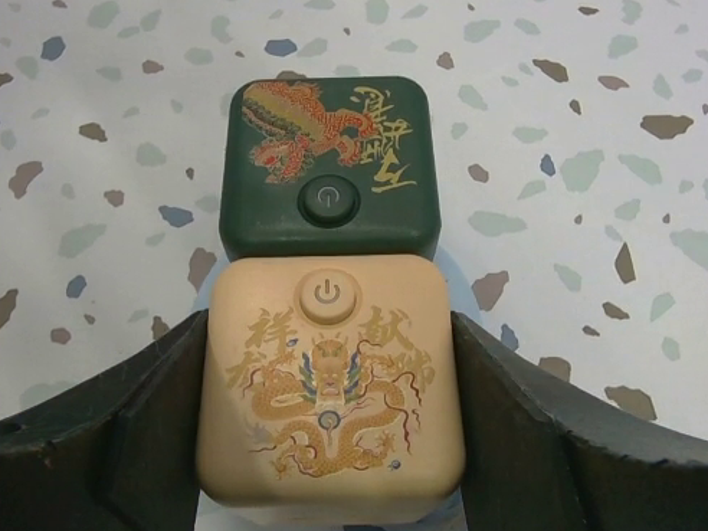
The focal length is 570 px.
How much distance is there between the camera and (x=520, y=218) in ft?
0.798

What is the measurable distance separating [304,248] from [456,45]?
0.189 metres

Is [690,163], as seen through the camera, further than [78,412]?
Yes

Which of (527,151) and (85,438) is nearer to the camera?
(85,438)

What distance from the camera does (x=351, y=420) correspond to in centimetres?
11.8

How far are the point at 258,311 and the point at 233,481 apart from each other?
36 mm

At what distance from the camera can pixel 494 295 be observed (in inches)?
8.99

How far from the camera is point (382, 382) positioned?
12.1cm

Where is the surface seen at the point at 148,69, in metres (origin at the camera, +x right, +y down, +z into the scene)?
(-0.100, -0.095, 0.271)

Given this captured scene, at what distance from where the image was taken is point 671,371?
0.218 metres

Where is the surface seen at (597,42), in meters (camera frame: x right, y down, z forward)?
(0.123, -0.112, 0.286)

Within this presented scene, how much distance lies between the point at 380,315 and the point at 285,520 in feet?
0.168

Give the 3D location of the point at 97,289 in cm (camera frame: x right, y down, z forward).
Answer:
(-10.3, 1.0, 22.4)

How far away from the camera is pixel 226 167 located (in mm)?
149

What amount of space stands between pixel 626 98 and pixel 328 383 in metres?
0.228

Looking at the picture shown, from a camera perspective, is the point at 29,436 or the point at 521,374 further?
the point at 521,374

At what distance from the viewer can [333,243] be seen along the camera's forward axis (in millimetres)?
138

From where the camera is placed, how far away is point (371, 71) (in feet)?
0.899

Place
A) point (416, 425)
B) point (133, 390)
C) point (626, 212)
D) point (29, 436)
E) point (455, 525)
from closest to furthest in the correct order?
point (29, 436) → point (133, 390) → point (416, 425) → point (455, 525) → point (626, 212)

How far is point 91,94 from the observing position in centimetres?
26.4

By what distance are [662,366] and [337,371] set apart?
0.512 ft

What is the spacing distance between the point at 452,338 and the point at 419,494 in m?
0.034

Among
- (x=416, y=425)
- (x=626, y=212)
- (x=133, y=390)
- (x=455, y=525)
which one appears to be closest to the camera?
(x=133, y=390)
